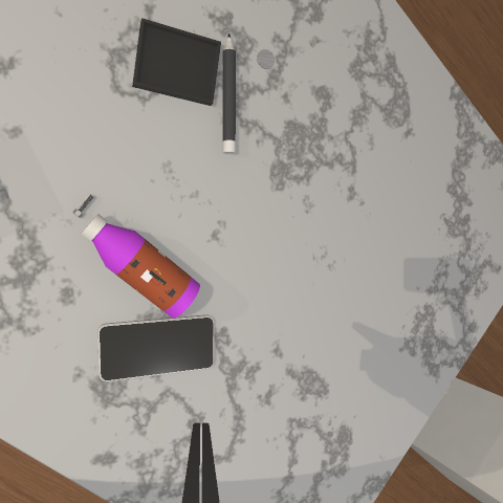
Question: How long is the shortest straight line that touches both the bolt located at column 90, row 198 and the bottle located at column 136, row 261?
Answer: ~1.3 cm

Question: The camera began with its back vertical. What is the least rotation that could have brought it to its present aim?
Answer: ~67 degrees

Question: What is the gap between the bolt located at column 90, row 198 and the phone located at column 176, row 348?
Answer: ~12.8 cm

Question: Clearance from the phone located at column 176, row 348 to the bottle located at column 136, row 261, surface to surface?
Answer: ~1.1 cm

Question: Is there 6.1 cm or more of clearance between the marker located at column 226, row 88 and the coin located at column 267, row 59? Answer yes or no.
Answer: no

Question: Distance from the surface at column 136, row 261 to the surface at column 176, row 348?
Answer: ~13.4 cm

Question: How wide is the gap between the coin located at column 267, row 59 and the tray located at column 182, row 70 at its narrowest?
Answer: ~5.3 cm

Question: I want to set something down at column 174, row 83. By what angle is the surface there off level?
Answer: ~0 degrees

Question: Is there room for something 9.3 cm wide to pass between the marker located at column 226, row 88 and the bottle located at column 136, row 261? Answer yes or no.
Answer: yes

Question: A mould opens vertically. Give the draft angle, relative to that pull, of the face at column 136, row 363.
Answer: ~90 degrees

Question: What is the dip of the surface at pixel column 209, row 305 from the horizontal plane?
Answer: ~0 degrees

